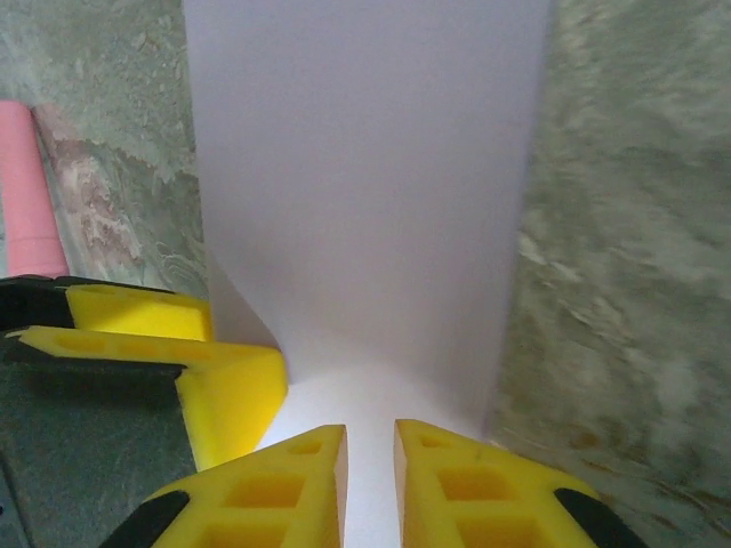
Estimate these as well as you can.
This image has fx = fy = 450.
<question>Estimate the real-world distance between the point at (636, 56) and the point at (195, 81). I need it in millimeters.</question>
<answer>133</answer>
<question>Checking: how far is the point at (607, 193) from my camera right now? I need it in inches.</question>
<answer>2.8</answer>
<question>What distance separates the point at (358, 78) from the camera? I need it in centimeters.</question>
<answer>10.1</answer>
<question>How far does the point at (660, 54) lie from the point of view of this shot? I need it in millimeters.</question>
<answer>62</answer>
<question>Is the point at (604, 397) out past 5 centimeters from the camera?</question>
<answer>yes</answer>
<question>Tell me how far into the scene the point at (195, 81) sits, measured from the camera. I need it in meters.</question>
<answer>0.149</answer>
